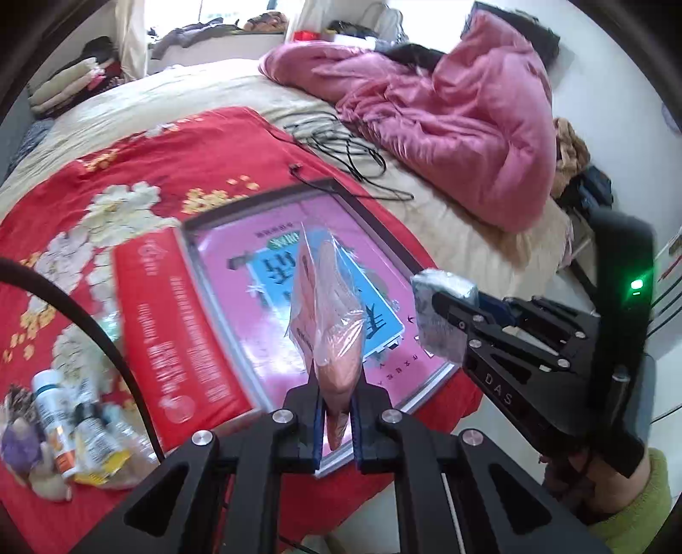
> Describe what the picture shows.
A black gripper holds a clear plastic packet over a bed covered with a red floral cloth, while a second gripper, held by a person, grasps a small pale packet nearby.
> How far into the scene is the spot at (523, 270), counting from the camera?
roughly 42.5 cm
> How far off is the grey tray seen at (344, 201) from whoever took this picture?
roughly 36.3 cm
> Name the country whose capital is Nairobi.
Nairobi is the capital of Kenya.
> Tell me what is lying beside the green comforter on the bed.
The bunched-up comforter is pink, not green, and a tangle of black cable lies beside it.
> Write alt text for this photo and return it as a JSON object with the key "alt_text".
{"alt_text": "Black grippers above a bed with a red floral cloth, a framed pink board, a red package and a bunched-up comforter."}
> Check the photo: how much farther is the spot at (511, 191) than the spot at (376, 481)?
roughly 14.5 cm
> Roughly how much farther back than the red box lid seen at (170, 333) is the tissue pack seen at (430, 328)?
roughly 5.4 cm
